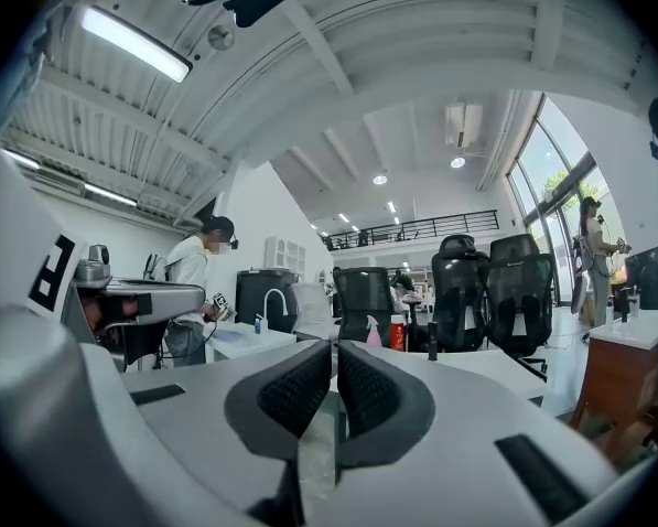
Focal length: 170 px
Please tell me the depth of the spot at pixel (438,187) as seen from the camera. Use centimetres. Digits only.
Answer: 502
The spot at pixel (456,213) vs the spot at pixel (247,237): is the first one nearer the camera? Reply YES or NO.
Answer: NO
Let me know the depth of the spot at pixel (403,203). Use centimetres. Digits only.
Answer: 579
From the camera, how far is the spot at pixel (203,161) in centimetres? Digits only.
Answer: 169
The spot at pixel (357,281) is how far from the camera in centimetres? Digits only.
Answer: 124
